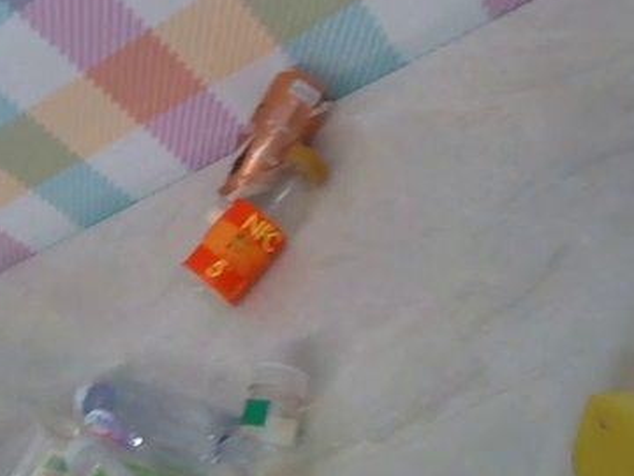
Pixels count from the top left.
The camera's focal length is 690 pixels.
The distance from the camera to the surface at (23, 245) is 0.851 metres.
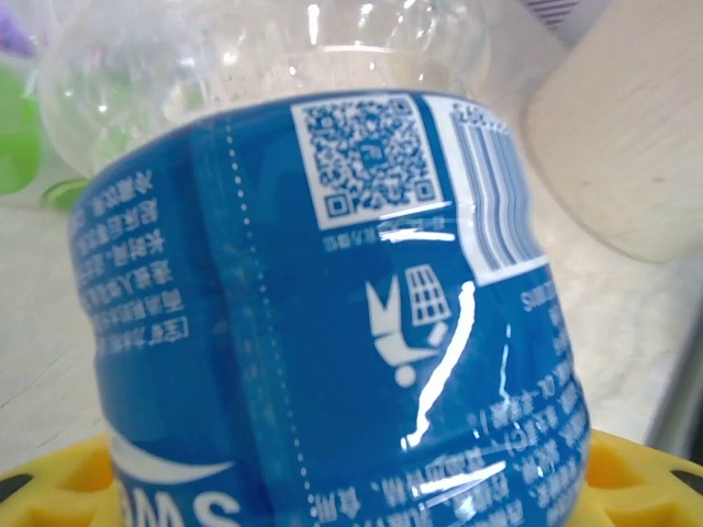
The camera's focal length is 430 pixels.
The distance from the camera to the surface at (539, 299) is 0.065 metres.
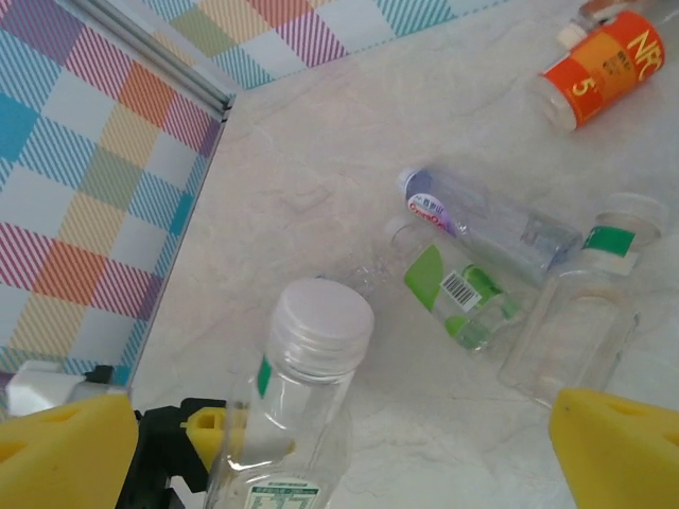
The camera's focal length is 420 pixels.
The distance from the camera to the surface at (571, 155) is 0.371 metres.
